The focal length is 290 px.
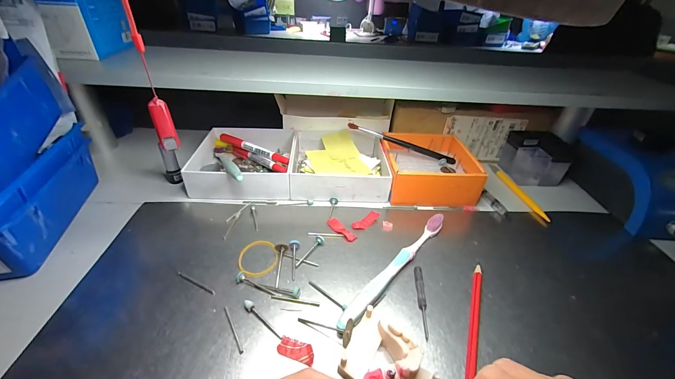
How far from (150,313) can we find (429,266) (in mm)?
258

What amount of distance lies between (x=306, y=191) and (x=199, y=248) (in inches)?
5.47

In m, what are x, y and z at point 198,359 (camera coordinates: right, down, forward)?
(-0.104, 0.127, 0.217)

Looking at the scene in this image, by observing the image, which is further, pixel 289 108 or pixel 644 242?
pixel 289 108

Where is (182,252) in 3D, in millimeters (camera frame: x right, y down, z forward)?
(-160, 65, 300)

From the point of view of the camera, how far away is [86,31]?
35.6 centimetres

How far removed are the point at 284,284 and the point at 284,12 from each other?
2.045 metres

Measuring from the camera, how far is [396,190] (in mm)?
376

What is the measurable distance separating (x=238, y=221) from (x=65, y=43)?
31.6cm

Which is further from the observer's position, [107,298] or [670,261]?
[670,261]

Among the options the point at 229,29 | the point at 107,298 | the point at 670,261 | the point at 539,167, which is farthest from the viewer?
the point at 229,29

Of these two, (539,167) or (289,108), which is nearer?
(539,167)

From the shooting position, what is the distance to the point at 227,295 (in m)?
0.260

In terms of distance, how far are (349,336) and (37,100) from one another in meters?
0.380

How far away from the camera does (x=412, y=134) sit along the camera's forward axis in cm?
45.3

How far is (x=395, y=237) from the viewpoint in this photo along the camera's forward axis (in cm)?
33.1

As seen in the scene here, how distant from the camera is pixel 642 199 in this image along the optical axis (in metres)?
0.346

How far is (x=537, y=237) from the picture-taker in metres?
0.361

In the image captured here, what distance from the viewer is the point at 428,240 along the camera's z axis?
1.077 feet

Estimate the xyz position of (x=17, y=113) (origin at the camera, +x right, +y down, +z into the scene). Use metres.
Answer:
(-0.290, -0.069, 0.263)

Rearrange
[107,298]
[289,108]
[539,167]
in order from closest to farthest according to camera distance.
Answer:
[107,298] → [539,167] → [289,108]

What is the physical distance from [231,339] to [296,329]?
0.051 meters

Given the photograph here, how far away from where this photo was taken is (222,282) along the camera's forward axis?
0.889ft
